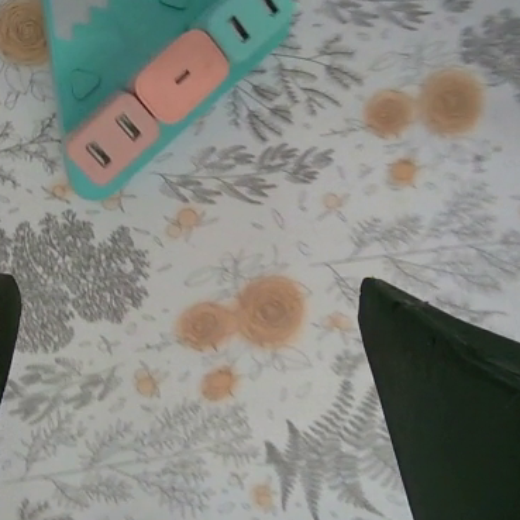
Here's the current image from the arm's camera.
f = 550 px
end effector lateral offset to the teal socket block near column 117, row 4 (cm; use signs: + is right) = -4
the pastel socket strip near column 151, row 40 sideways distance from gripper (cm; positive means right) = -2
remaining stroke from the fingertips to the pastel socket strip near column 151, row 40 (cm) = 17
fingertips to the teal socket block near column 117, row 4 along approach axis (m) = 0.18
